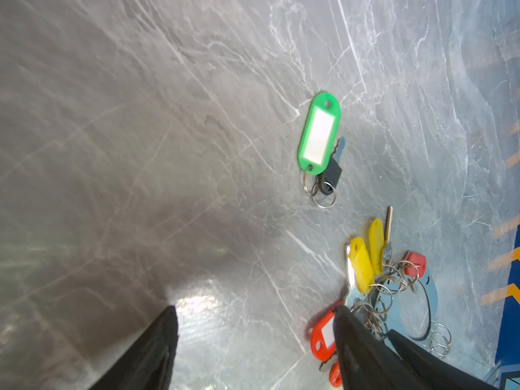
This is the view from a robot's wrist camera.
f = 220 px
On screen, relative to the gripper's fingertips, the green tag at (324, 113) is higher.
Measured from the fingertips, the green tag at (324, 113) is 115 millimetres away.
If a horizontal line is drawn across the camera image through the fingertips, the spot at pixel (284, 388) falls below it.
